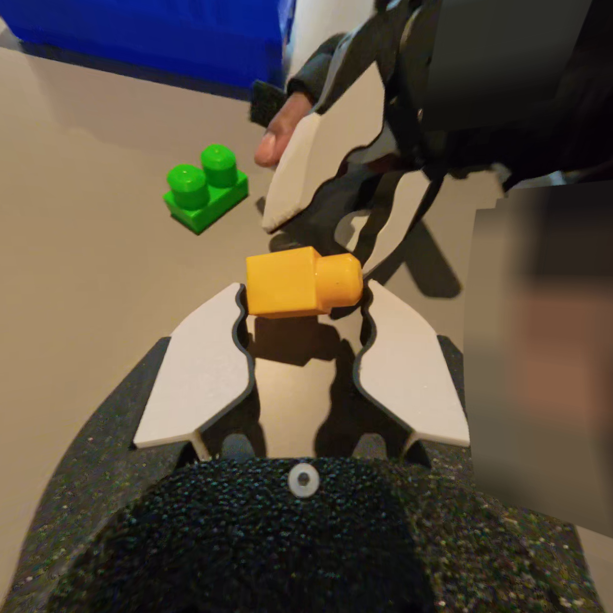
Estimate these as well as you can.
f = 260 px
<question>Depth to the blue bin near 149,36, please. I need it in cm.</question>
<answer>It's roughly 26.3 centimeters from the lens.</answer>
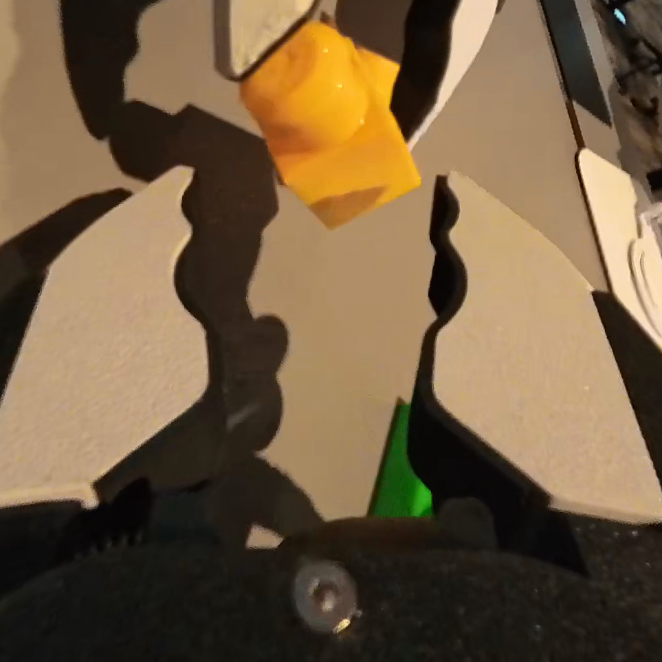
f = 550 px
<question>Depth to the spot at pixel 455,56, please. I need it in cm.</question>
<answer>It's roughly 15.1 centimeters from the lens.</answer>
